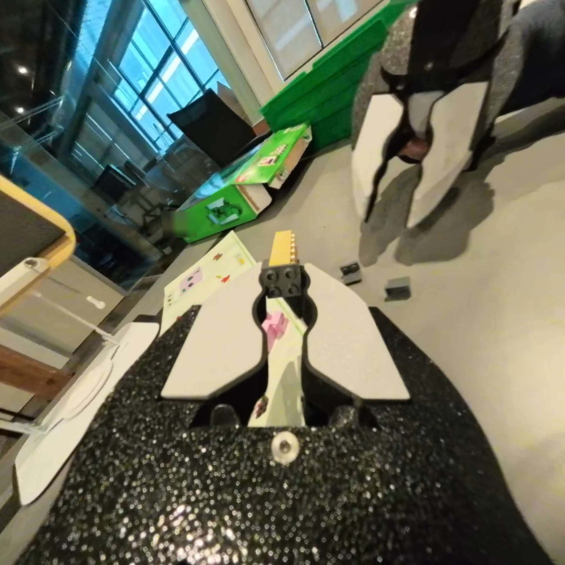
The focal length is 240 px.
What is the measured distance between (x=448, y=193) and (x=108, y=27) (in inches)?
217.40

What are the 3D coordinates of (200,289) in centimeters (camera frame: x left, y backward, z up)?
(13.0, -37.5, -1.1)

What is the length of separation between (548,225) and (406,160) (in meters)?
0.153

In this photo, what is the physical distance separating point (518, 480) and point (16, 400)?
397.5 centimetres

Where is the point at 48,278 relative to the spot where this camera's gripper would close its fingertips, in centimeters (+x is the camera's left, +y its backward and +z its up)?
(277.0, -266.8, 3.8)

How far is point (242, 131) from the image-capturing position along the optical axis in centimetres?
140.6

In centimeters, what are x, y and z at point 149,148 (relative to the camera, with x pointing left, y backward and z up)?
(260.2, -465.3, 263.1)

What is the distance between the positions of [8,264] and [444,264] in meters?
0.464

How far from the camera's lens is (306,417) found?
6.01 inches

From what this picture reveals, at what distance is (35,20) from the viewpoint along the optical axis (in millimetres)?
2851

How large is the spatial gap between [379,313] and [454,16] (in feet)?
0.673

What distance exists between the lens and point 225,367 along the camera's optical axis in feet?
0.231

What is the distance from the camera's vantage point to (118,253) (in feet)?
11.357

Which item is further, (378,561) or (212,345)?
(212,345)

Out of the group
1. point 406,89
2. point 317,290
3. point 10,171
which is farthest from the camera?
point 10,171

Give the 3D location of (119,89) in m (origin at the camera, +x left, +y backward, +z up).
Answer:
(2.935, -4.264, 3.481)

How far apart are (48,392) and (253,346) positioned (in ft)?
8.447

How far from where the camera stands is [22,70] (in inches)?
126.48

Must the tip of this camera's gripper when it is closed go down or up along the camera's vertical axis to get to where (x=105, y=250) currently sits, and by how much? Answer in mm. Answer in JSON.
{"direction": "up", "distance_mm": 436}

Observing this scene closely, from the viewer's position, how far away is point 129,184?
4.418m

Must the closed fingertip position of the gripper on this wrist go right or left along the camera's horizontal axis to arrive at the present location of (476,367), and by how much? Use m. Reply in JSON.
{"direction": "right", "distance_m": 0.100}

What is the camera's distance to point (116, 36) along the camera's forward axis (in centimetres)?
367.5

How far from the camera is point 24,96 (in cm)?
342.5

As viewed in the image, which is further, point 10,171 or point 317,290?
point 10,171

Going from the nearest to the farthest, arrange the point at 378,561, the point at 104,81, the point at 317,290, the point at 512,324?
the point at 378,561 → the point at 317,290 → the point at 512,324 → the point at 104,81

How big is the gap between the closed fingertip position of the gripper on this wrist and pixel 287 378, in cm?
9.0

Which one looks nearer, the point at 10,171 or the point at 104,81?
the point at 10,171
